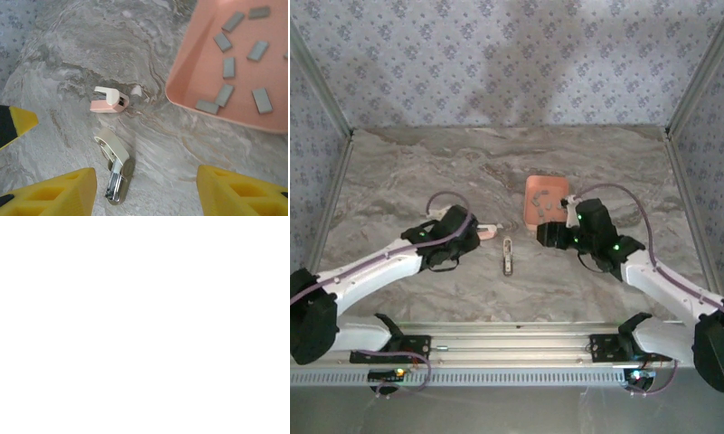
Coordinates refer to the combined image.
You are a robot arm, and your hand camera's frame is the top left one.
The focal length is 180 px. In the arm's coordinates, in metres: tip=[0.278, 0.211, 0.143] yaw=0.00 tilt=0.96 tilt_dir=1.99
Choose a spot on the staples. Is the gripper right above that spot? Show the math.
Staples: pixel (229, 67)
Where the gripper would land: (204, 178)
Offset right in the image ≈ 0.050 m
Offset up in the image ≈ 0.121 m
Image right, in the arm's axes = (cos(yaw), sin(yaw)) = (cos(0.00), sin(0.00)) = (1.000, 0.000)
Image up, in the arm's axes = (-sin(yaw), cos(yaw)) = (0.000, 1.000)
Move = offset right × image right + offset up × image up = 0.050 × (1.000, 0.000) + 0.121 × (0.000, 1.000) = (0.050, 0.121) m
Goal = tip + move = (0.278, 0.211) + (0.050, 0.121) = (0.328, 0.332) m
Distance to move = √(0.050² + 0.121²) = 0.131 m
Lined up (within 0.02 m)? 0.131 ≥ 0.02, so no
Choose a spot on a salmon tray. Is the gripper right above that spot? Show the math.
Salmon tray: pixel (186, 67)
Where the gripper would land: (204, 178)
Offset right in the image ≈ 0.003 m
Offset up in the image ≈ 0.131 m
Image right, in the arm's axes = (cos(yaw), sin(yaw)) = (cos(0.00), sin(0.00)) = (1.000, 0.000)
Image up, in the arm's axes = (-sin(yaw), cos(yaw)) = (0.000, 1.000)
Move = offset right × image right + offset up × image up = 0.003 × (1.000, 0.000) + 0.131 × (0.000, 1.000) = (0.003, 0.131) m
Goal = tip + move = (0.278, 0.211) + (0.003, 0.131) = (0.281, 0.342) m
Distance to move = √(0.003² + 0.131²) = 0.131 m
Lined up (within 0.02 m)? 0.131 ≥ 0.02, so no
